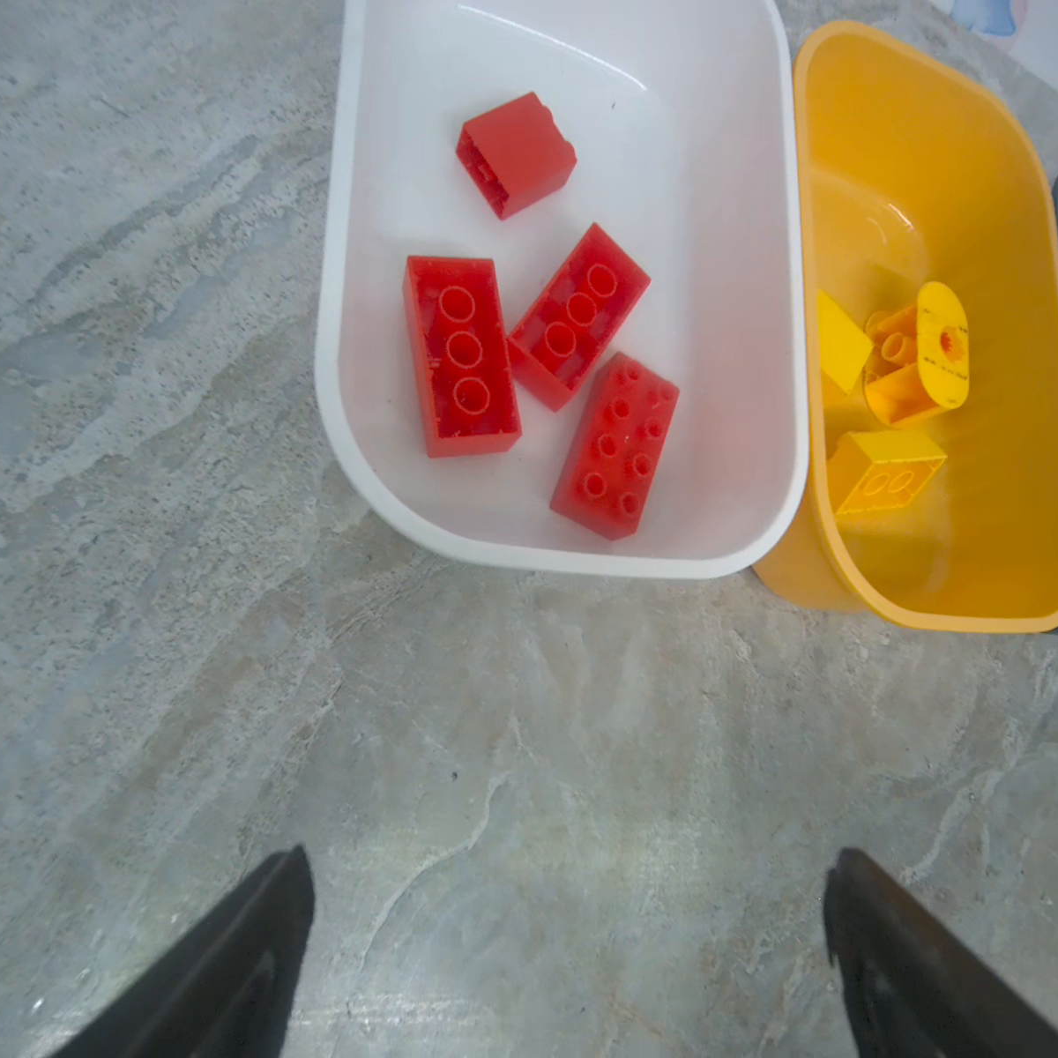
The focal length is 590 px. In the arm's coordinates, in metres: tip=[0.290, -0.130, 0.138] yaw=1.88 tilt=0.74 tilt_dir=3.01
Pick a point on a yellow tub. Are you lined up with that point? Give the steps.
Yellow tub: pixel (925, 192)
Where the gripper would land if it went straight down: (427, 763)
Offset right in the image ≈ 0.255 m
Offset up in the image ≈ 0.271 m
Image right, in the arm's axes = (cos(yaw), sin(yaw)) = (cos(1.88), sin(1.88)) = (-0.304, 0.953)
Image up, in the arm's axes = (-sin(yaw), cos(yaw)) = (-0.953, -0.304)
Move = offset right × image right + offset up × image up = 0.255 × (-0.304, 0.953) + 0.271 × (-0.953, -0.304) = (-0.336, 0.161) m
New position = tip + move = (0.290, -0.130) + (-0.336, 0.161) = (-0.046, 0.031) m
Length of the move = √((-0.336)² + 0.161²) = 0.373 m
Lined up (within 0.02 m)? 0.373 ≥ 0.02, so no
